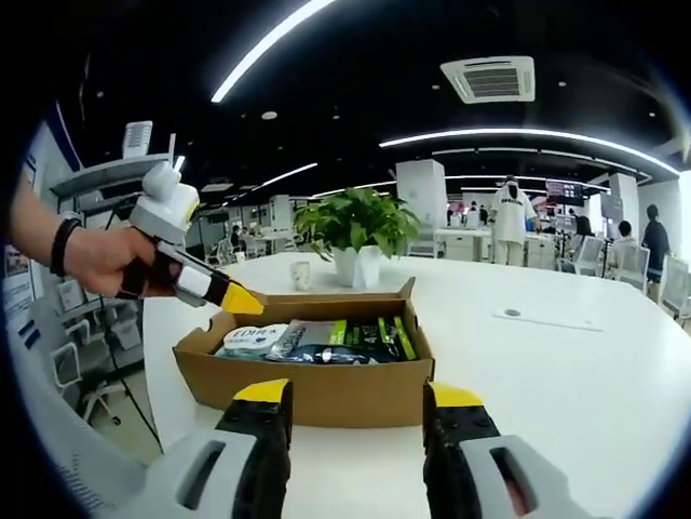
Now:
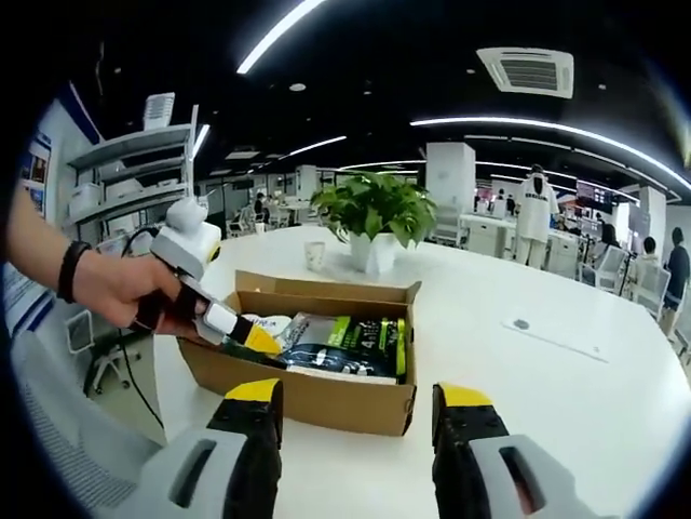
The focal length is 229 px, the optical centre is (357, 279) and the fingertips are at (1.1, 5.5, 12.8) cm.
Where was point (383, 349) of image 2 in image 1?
[387, 342]
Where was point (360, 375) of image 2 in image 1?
[372, 364]
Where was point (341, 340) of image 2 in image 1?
[343, 339]
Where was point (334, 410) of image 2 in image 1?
[346, 405]
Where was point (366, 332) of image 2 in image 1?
[366, 331]
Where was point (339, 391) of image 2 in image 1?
[354, 380]
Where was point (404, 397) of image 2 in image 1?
[423, 374]
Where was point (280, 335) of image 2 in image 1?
[278, 341]
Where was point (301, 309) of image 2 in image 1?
[296, 317]
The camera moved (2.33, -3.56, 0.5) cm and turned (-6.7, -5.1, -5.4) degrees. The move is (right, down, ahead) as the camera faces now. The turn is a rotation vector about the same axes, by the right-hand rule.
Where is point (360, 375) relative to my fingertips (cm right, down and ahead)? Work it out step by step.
Same point in image 1: (372, 364)
Lens distortion: small
Corrected for the turn = (372, 364) rotated by (6.7, 5.1, 5.4) degrees = (385, 337)
Parallax in y = 337 - 375 = -38 px
Pixels from centre = 337 - 279 = 58 px
Depth = (focal length * move down - pixels from centre * move ahead) / parallax = (229 * (-3.56) - 58 * 0.5) / (-38) = (-815.24 - 29) / (-38) = -844.24 / (-38) = 22.2 cm
Right of the camera: about 0.3 cm
Down from the camera: about 10.0 cm
From the fingertips = (right, down, depth) - fingertips = (0.3, 10.0, 22.2) - (1.1, 5.5, 12.8) = (-0.8, 4.5, 9.4) cm
Between the fingers? no
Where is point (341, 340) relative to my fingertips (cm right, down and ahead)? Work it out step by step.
Same point in image 1: (343, 339)
Lens distortion: small
Corrected for the turn = (343, 339) rotated by (6.7, 5.1, 5.4) degrees = (359, 310)
Parallax in y = 310 - 340 = -30 px
Pixels from centre = 310 - 279 = 31 px
Depth = (focal length * move down - pixels from centre * move ahead) / parallax = (229 * (-3.56) - 31 * 0.5) / (-30) = (-815.24 - 15.5) / (-30) = -830.74 / (-30) = 27.7 cm
Right of the camera = (x - centre x) * depth / focal length = (341 - 357) * 27.7 / 229 = -1.9 cm
Down from the camera = (y - centre y) * depth / focal length = (340 - 279) * 27.7 / 229 = 7.4 cm
From the fingertips = (right, down, depth) - fingertips = (-1.9, 7.4, 27.7) - (1.1, 5.5, 12.8) = (-3.0, 1.9, 14.9) cm
Between the fingers? no
